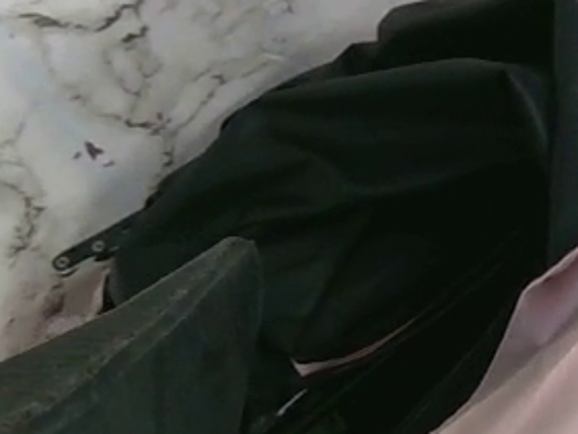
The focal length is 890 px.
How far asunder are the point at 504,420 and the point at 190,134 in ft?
0.413

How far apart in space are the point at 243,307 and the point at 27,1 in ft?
0.402

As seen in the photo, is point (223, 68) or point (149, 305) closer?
point (149, 305)

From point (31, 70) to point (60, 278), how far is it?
0.175 ft

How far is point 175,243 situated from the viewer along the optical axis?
7.64 inches

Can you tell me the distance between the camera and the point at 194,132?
249mm

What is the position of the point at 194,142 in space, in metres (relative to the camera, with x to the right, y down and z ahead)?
(-0.024, -0.020, 0.250)

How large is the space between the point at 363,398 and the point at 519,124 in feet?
0.205

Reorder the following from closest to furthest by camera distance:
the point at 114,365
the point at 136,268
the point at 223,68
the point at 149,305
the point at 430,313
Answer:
the point at 114,365, the point at 149,305, the point at 430,313, the point at 136,268, the point at 223,68

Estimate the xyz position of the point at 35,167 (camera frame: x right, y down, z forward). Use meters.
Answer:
(-0.060, -0.013, 0.239)

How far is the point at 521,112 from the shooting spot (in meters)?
0.157

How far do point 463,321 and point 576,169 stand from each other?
4.0 cm

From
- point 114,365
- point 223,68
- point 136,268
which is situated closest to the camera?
point 114,365

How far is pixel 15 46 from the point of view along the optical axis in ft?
0.757

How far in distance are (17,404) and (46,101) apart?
158mm

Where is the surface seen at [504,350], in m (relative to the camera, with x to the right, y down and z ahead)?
(0.038, 0.023, 0.154)

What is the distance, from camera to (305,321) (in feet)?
0.582

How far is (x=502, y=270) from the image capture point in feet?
0.556

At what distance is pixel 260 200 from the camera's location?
18.4 cm

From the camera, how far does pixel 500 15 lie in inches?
6.84

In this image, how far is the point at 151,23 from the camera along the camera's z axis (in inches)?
9.39

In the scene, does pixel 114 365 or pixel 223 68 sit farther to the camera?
pixel 223 68
